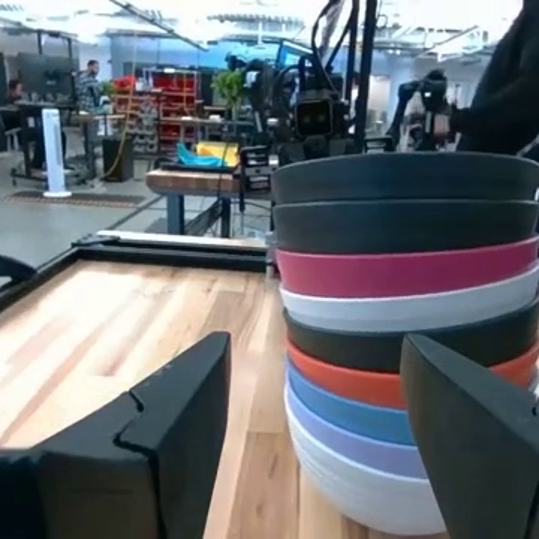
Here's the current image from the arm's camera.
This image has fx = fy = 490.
How far must you still advance to be level with the white bowl located at x=431, y=312?
A: 21 cm B: 2 cm C: 10 cm D: 5 cm
C: 10 cm
Measure the gap from the fingertips to the black bowl located at x=372, y=177.
A: 8 cm B: 33 cm C: 21 cm D: 13 cm
D: 13 cm
Gripper needs to go left or right to reach the white bowl located at x=431, y=312?
A: right B: left
A: right
